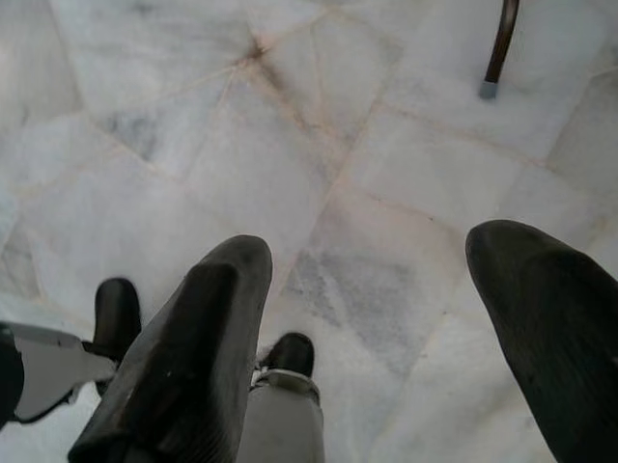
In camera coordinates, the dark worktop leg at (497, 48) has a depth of 58.6 centimetres.
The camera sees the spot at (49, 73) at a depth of 68.5 centimetres.
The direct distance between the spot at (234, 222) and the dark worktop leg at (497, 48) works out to 49.4 centimetres.
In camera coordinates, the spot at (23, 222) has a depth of 68.0 centimetres.
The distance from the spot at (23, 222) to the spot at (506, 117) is 84.9 centimetres.
